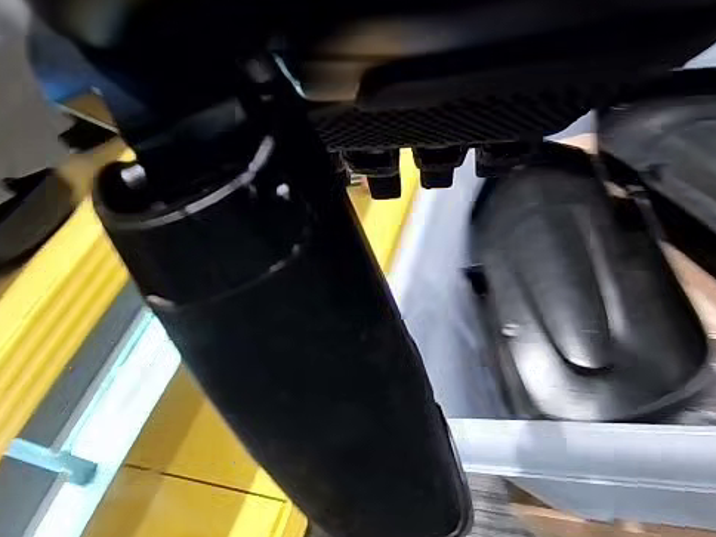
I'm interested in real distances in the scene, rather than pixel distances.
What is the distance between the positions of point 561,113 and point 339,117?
31mm

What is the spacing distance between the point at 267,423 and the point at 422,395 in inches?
1.06

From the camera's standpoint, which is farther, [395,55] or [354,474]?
[354,474]

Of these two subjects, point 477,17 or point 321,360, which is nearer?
point 477,17

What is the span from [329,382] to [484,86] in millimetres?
47

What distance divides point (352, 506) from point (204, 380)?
0.037 m

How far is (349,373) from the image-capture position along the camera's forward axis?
2.70 inches

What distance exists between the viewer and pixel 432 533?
8.7 cm

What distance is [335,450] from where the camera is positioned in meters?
0.074

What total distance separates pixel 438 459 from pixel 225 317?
49 mm

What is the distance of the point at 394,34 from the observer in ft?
0.161

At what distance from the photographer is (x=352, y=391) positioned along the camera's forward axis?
2.77 inches

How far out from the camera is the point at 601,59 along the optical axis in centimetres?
4.9

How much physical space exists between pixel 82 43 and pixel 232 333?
0.117 feet

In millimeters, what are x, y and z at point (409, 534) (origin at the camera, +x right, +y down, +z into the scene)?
(10, 54, 85)

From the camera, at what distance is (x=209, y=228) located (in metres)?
0.056

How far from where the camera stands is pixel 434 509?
0.084 meters

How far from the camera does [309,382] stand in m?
0.068

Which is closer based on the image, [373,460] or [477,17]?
[477,17]

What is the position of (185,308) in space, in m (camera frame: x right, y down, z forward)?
(-0.022, 0.005, 0.059)

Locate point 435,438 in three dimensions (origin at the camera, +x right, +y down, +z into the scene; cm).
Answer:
(1.5, 3.2, 8.0)
